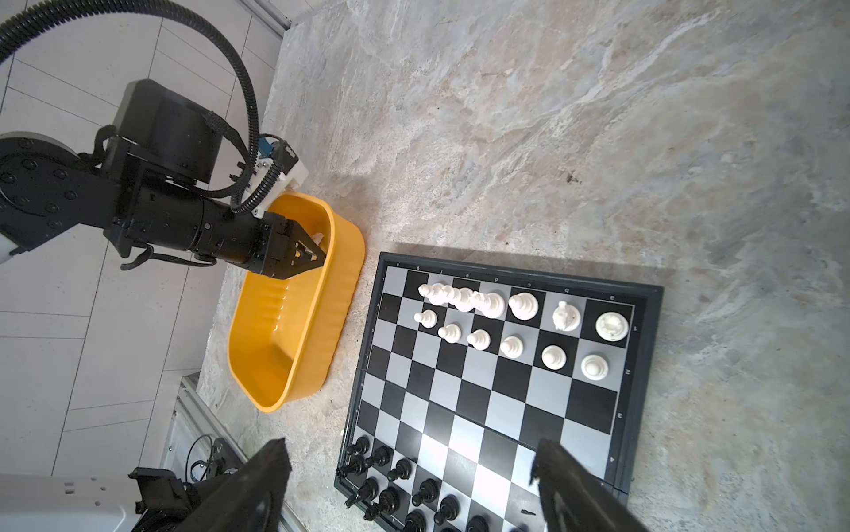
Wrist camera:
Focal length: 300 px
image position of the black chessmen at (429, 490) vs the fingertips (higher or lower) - lower
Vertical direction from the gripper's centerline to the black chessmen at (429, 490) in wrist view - down
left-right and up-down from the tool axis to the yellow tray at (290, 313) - 0.18 meters to the left, 0.15 meters down
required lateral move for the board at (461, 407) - right
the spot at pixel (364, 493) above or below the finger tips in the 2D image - below
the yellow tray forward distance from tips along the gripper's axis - 0.33 meters
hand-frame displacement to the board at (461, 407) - 0.05 meters to the right, 0.12 meters down, 0.13 meters forward
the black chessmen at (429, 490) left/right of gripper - right
